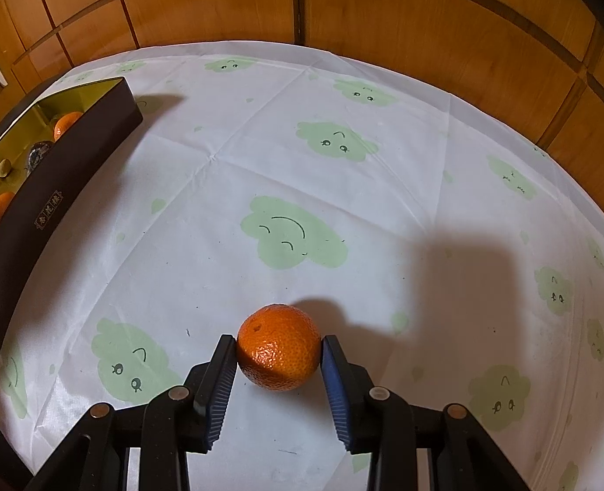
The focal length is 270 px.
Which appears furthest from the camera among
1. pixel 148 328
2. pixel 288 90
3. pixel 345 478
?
pixel 288 90

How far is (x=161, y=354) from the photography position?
0.124m

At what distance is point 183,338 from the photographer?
0.425ft

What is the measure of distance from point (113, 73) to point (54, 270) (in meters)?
0.384

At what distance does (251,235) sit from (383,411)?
4.94 inches

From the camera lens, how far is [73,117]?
0.562 feet

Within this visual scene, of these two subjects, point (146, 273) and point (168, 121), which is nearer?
point (146, 273)

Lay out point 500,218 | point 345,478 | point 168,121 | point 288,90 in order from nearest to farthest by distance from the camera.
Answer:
point 345,478, point 500,218, point 168,121, point 288,90

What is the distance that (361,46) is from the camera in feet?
0.969

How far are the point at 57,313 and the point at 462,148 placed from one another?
14.68 inches

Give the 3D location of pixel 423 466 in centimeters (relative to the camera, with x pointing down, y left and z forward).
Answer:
(12.0, -7.3, 10.1)

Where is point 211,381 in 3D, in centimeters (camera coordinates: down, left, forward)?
(4.3, 2.9, 7.5)

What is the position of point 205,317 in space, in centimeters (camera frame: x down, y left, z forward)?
(3.9, 5.3, 13.7)

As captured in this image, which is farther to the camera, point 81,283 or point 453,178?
point 453,178

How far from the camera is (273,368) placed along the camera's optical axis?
9.8 centimetres

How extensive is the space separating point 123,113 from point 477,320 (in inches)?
13.07

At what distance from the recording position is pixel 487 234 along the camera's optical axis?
17.7 cm

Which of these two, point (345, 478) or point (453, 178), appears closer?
point (345, 478)

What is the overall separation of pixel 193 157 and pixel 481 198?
24.2cm

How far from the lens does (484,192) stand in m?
0.198

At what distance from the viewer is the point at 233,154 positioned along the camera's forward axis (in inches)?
7.70

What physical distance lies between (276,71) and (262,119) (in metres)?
0.103

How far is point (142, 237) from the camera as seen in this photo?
15.7 centimetres
